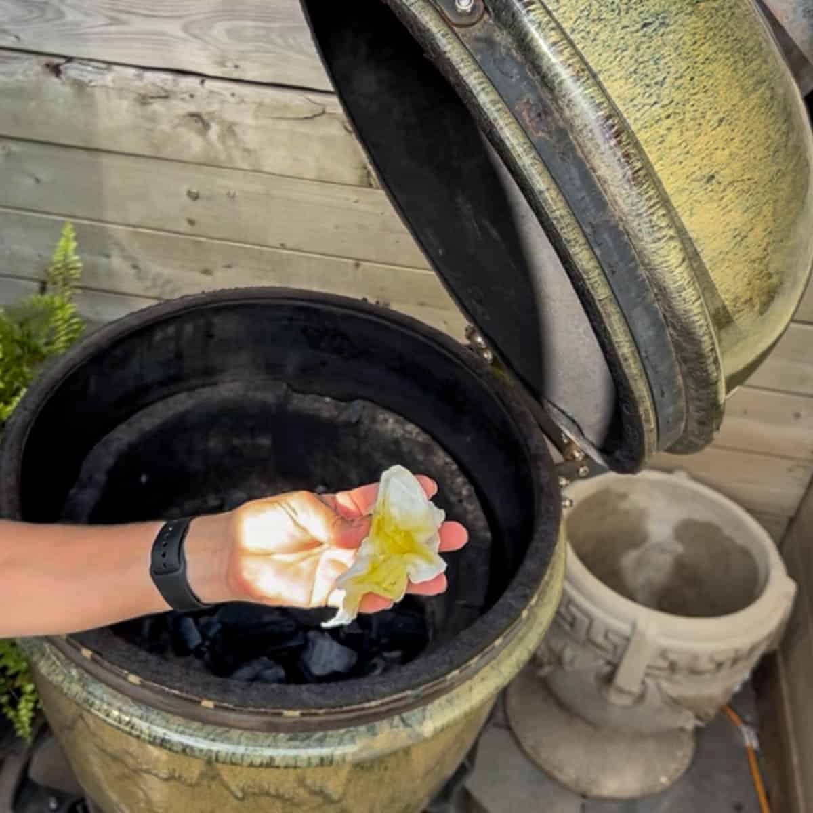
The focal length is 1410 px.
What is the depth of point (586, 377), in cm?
117.3
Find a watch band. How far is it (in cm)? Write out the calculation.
Location: (173, 566)
Opposite edges: (167, 522), (181, 611)
Span in pixels = √((181 − 167)² + (611 − 522)²) = 90 px
True span ≈ 6.6 cm
Depth = focal length × true span / span in pixels = 1410 × 6.6 / 90 = 103.4 cm
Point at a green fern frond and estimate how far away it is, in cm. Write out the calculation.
Location: (64, 264)
Opposite edges: (60, 295), (70, 223)
Span in pixels = √((70 − 60)² + (295 − 223)²) = 73 px
True span ≈ 7.5 cm
Depth = focal length × true span / span in pixels = 1410 × 7.5 / 73 = 144.9 cm
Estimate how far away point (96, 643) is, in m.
1.032
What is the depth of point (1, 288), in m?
1.659
